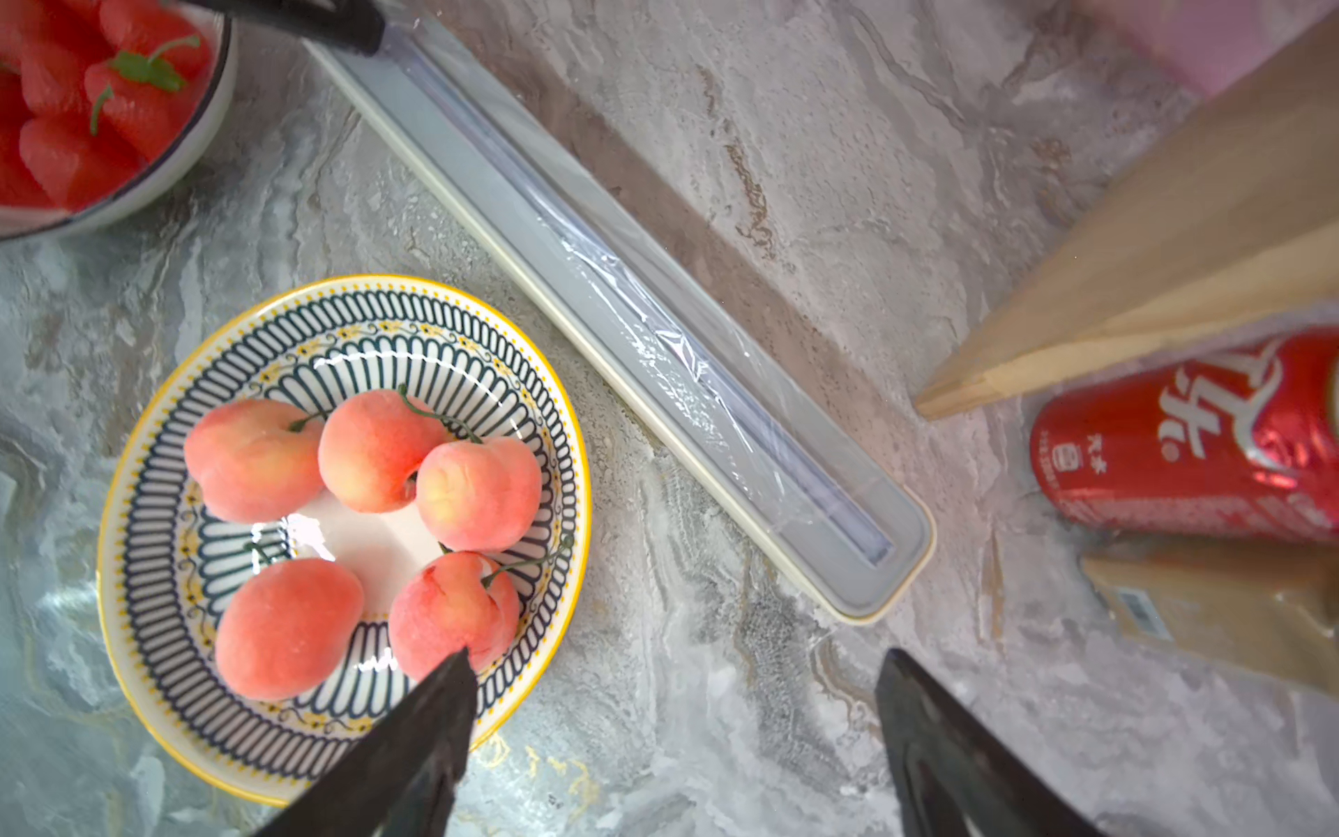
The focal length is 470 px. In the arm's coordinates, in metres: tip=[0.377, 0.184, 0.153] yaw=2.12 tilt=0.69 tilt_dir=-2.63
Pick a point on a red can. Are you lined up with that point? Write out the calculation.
Red can: pixel (1197, 448)
Going straight down, the gripper lands at: (662, 589)
Offset right in the image ≈ 0.181 m
Offset up in the image ≈ 0.054 m
Image right, in the arm's axes = (cos(yaw), sin(yaw)) = (cos(2.12), sin(2.12)) = (-0.522, 0.853)
Image up, in the arm's axes = (-sin(yaw), cos(yaw)) = (-0.853, -0.522)
Move = offset right × image right + offset up × image up = 0.181 × (-0.522, 0.853) + 0.054 × (-0.853, -0.522) = (-0.141, 0.126) m
New position = tip + move = (0.377, 0.184) + (-0.141, 0.126) = (0.236, 0.310) m
Length of the move = √((-0.141)² + 0.126²) = 0.189 m
Lined up (within 0.02 m)? 0.189 ≥ 0.02, so no
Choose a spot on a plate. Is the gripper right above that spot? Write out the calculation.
Plate: pixel (351, 335)
Going straight down, the gripper lands at: (662, 589)
Offset right in the image ≈ -0.158 m
Offset up in the image ≈ 0.113 m
Image right, in the arm's axes = (cos(yaw), sin(yaw)) = (cos(2.12), sin(2.12)) = (-0.522, 0.853)
Image up, in the arm's axes = (-sin(yaw), cos(yaw)) = (-0.853, -0.522)
Move = offset right × image right + offset up × image up = -0.158 × (-0.522, 0.853) + 0.113 × (-0.853, -0.522) = (-0.014, -0.194) m
New position = tip + move = (0.377, 0.184) + (-0.014, -0.194) = (0.363, -0.010) m
Length of the move = √((-0.014)² + (-0.194)²) = 0.195 m
Lined up (within 0.02 m)? 0.195 ≥ 0.02, so no
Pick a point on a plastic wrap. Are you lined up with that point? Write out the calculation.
Plastic wrap: pixel (839, 524)
Going straight down, the gripper lands at: (662, 589)
Offset right in the image ≈ 0.064 m
Offset up in the image ≈ 0.030 m
Image right, in the arm's axes = (cos(yaw), sin(yaw)) = (cos(2.12), sin(2.12)) = (-0.522, 0.853)
Image up, in the arm's axes = (-sin(yaw), cos(yaw)) = (-0.853, -0.522)
Move = offset right × image right + offset up × image up = 0.064 × (-0.522, 0.853) + 0.030 × (-0.853, -0.522) = (-0.059, 0.039) m
New position = tip + move = (0.377, 0.184) + (-0.059, 0.039) = (0.318, 0.223) m
Length of the move = √((-0.059)² + 0.039²) = 0.071 m
Lined up (within 0.02 m)? 0.071 ≥ 0.02, so no
